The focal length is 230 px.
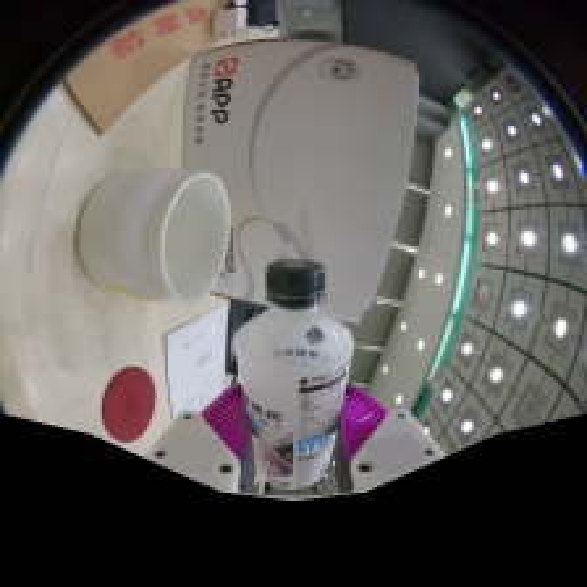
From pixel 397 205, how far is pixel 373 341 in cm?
603.5

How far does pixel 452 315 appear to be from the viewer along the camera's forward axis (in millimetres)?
2893

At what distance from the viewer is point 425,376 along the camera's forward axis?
3.200 m

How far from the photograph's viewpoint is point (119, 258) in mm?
91

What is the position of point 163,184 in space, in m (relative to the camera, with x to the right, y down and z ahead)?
(-0.065, -0.053, 0.091)

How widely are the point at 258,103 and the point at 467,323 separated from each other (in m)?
3.324

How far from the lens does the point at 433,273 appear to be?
12.066 feet

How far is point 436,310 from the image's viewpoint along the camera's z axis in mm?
3387

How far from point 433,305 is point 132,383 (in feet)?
13.992

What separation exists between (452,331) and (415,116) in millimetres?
3552

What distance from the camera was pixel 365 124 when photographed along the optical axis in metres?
0.142

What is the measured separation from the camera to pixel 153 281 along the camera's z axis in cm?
9.9

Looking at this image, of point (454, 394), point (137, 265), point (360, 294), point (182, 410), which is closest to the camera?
point (137, 265)

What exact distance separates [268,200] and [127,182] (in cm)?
13.2

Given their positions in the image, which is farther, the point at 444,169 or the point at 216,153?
the point at 444,169

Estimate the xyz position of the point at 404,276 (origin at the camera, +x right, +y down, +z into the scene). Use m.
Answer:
(2.587, -0.371, 4.955)

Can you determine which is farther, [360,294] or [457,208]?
[457,208]

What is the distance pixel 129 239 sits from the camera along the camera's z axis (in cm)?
8.8

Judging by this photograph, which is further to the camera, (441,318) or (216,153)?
(441,318)

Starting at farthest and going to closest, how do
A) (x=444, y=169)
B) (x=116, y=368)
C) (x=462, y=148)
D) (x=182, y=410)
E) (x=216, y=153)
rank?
1. (x=444, y=169)
2. (x=462, y=148)
3. (x=182, y=410)
4. (x=216, y=153)
5. (x=116, y=368)

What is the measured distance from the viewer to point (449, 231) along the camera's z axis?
319.0 cm

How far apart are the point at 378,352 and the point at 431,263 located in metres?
2.951

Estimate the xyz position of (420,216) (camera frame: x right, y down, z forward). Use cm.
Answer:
(281.4, -170.3, 437.0)
